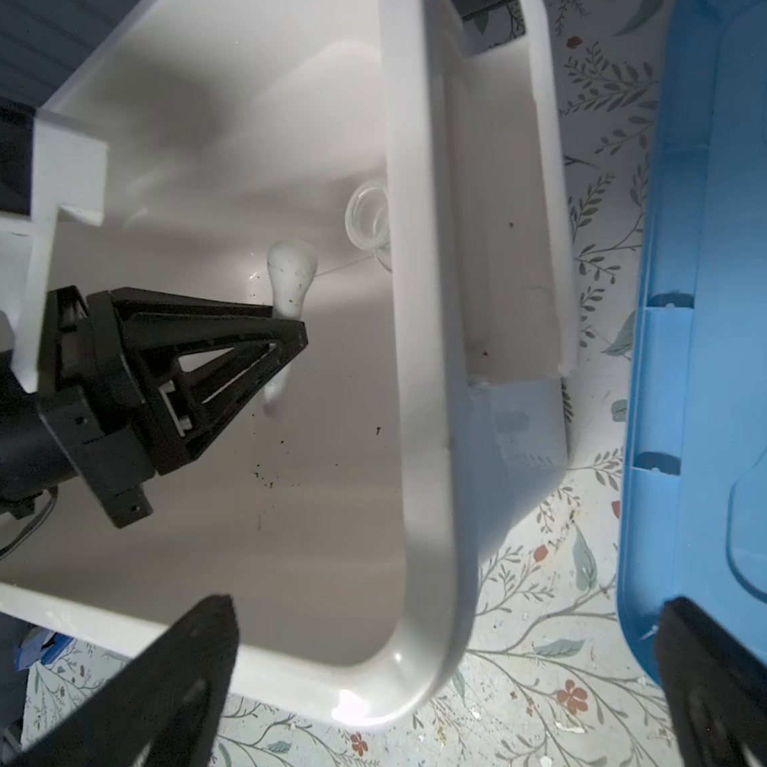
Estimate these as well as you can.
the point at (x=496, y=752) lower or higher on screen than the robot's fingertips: Lower.
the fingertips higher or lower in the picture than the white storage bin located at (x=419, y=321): Lower.
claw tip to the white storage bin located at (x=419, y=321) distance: 6.0 centimetres.
